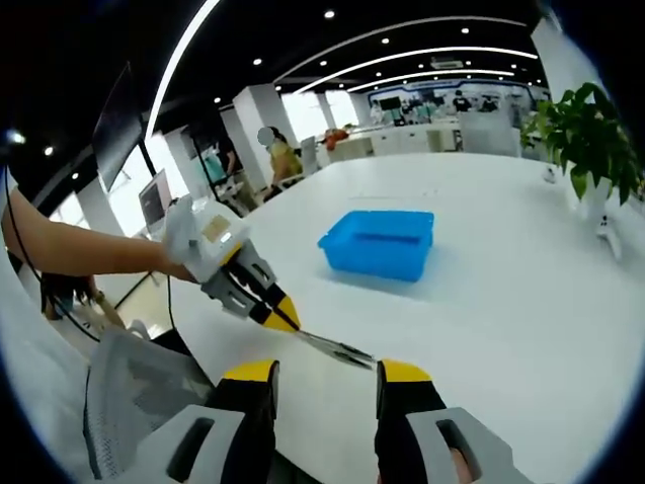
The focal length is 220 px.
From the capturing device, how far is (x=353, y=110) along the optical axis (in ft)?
17.945

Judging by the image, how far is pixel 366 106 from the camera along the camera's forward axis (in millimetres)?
5327

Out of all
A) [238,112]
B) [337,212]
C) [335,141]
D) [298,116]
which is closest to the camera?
[337,212]

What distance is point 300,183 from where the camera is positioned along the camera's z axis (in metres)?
1.036

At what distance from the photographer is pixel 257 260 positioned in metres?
0.239

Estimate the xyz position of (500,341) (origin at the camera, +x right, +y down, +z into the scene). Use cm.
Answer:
(19.2, 10.2, 15.1)

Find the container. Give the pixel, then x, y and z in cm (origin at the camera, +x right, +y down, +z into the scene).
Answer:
[379, 243], at (10.1, 0.2, 37.5)

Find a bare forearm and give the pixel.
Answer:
[81, 247]

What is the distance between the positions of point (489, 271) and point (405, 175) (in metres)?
0.520

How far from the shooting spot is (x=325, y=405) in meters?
0.168

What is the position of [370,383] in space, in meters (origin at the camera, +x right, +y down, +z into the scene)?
(0.048, 0.141, 0.177)

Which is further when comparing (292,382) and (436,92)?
(436,92)

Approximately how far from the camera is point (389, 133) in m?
2.368

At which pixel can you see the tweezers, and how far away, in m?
[338, 349], 0.225 m

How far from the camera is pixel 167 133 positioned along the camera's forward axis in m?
3.274

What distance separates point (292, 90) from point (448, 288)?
6.060 meters

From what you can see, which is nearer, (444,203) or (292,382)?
(292,382)

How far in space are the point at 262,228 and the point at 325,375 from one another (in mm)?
524

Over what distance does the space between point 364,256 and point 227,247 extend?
0.194 meters

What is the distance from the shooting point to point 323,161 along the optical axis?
3.201 meters
